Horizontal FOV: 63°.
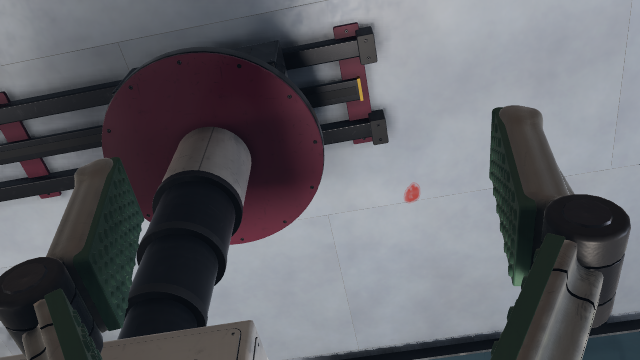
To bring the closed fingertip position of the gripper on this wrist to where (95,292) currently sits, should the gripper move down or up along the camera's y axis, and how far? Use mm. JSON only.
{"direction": "down", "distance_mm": 28}

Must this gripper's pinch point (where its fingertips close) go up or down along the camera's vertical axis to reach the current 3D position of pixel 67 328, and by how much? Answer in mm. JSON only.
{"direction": "down", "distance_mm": 30}

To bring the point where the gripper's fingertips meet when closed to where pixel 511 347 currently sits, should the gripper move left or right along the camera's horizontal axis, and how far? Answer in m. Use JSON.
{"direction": "right", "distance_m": 0.034}

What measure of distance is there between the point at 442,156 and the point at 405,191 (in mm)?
146

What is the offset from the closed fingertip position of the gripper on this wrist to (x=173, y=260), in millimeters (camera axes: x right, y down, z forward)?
(-209, 119, 597)

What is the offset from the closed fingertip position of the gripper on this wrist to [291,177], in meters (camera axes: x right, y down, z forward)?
(-0.059, -0.004, 0.983)

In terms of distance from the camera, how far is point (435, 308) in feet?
5.67

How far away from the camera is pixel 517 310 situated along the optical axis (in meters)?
0.09

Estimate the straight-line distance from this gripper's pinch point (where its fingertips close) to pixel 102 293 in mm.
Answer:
66

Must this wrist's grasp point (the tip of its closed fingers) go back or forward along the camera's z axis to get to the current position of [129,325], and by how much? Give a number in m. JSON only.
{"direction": "forward", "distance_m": 0.515}

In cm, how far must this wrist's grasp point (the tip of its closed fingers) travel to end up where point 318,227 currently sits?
139.1

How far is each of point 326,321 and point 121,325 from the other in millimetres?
1687

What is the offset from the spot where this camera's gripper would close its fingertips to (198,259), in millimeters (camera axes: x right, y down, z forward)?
(-179, 121, 621)

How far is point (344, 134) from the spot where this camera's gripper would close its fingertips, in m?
1.18

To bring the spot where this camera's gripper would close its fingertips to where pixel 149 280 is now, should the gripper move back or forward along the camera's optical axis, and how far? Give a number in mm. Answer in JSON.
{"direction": "forward", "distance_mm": 563}

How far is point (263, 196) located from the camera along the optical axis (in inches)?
45.94

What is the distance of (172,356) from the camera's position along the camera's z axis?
0.47 m

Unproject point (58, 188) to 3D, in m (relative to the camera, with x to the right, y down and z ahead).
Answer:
(-0.711, 0.023, 1.411)

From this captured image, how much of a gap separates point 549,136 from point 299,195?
0.71 meters

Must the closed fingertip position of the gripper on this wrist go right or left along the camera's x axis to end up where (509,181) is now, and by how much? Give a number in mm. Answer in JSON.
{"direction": "right", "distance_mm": 49}
